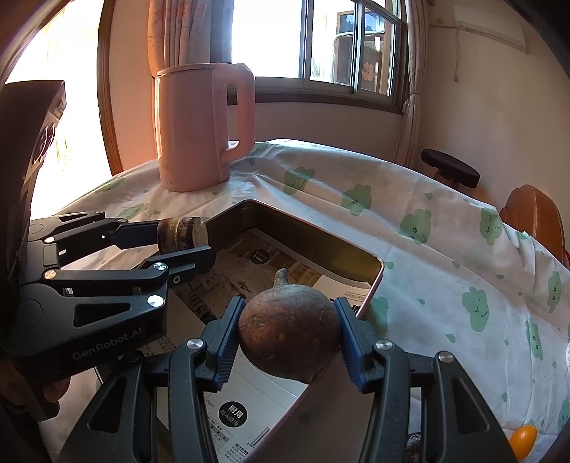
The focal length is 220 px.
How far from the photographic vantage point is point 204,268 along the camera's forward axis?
13.2 cm

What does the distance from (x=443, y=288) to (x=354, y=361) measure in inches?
7.49

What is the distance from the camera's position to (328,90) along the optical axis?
48.10 inches

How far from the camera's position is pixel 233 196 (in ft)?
1.022

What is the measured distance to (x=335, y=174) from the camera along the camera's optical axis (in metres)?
0.314

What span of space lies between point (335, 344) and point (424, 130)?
8.243 ft

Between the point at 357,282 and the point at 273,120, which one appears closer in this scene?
the point at 357,282

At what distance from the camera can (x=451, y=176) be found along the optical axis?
1386 millimetres

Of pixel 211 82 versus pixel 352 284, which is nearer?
pixel 352 284

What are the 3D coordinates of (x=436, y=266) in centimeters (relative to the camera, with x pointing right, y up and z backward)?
(17.8, -2.5, -21.7)

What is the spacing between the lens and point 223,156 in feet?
1.086

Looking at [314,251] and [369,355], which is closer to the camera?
[369,355]

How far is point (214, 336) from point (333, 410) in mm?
101

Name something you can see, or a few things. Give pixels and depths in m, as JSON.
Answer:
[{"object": "round brown stemmed fruit", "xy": [289, 336], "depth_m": 0.078}]

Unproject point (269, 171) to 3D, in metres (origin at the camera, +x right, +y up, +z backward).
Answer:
(-0.030, 0.123, -0.348)

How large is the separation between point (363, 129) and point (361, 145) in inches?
5.75

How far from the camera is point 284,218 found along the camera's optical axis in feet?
0.681

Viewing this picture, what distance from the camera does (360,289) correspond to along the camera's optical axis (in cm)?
18.1
